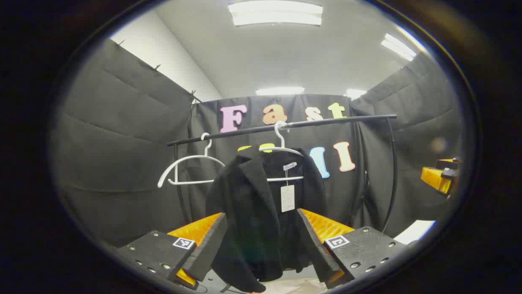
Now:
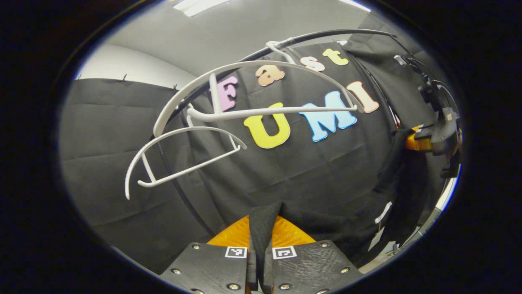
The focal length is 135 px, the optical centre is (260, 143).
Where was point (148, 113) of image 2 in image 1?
[164, 109]
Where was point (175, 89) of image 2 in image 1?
[192, 95]
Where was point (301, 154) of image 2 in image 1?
hidden
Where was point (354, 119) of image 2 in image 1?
[327, 174]
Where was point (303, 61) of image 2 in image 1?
[307, 111]
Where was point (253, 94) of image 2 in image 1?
[255, 128]
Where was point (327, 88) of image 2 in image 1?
[317, 142]
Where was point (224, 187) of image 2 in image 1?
[202, 194]
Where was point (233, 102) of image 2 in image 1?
[236, 128]
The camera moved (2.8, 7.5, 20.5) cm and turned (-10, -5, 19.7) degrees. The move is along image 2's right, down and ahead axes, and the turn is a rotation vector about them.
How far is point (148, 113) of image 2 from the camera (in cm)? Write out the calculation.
In image 1: (164, 109)
Lens distortion: too large to triangulate
Estimated depth ~ 79.8 cm
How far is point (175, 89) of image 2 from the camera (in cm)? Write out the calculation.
In image 1: (192, 95)
Lens distortion: too large to triangulate
Estimated depth ~ 121.8 cm
